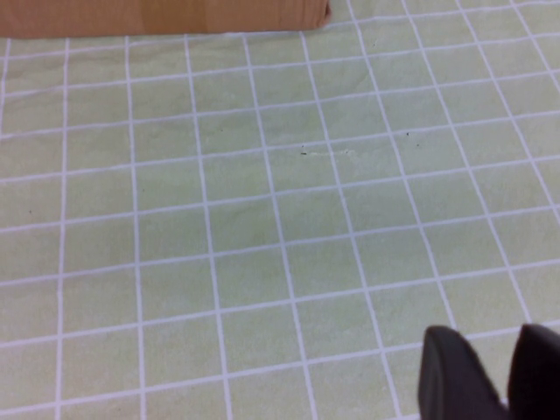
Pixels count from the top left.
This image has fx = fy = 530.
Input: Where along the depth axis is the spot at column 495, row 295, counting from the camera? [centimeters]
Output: 34.6
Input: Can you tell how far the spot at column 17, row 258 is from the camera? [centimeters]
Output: 34.9
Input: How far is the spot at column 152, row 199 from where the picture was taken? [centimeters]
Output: 37.3
